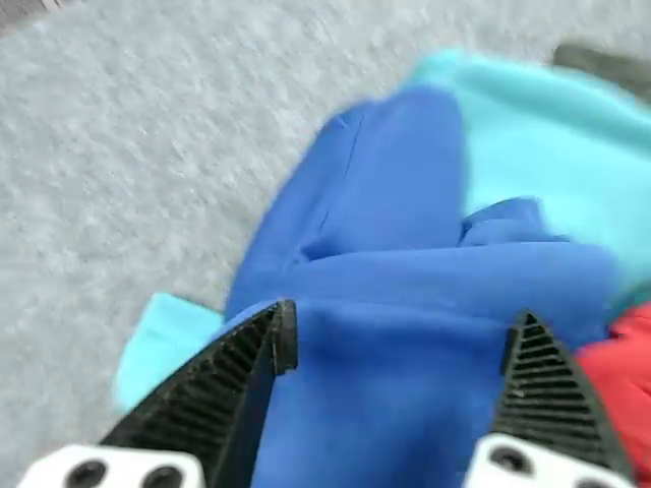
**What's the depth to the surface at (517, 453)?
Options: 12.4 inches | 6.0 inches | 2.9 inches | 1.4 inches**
2.9 inches

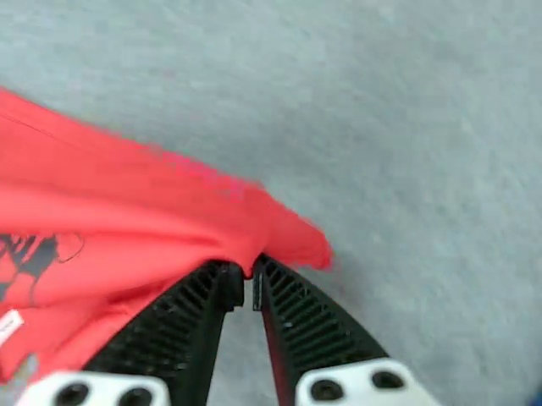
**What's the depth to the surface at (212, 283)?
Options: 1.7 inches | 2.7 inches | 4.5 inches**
4.5 inches

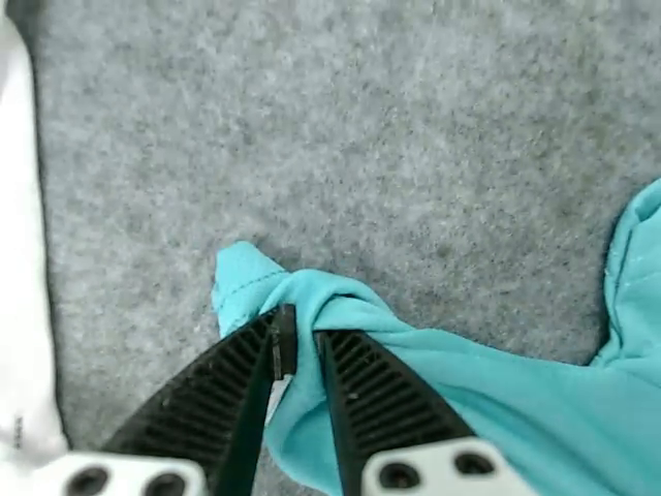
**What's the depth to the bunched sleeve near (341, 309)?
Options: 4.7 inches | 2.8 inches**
4.7 inches

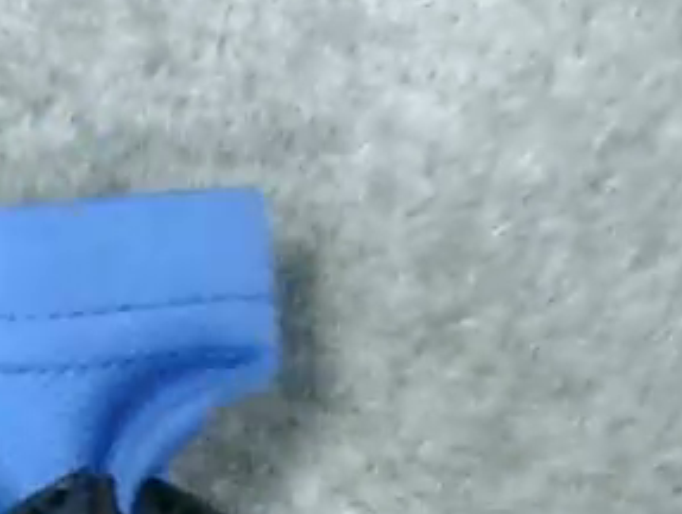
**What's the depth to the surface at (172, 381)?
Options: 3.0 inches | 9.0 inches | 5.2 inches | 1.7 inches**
5.2 inches

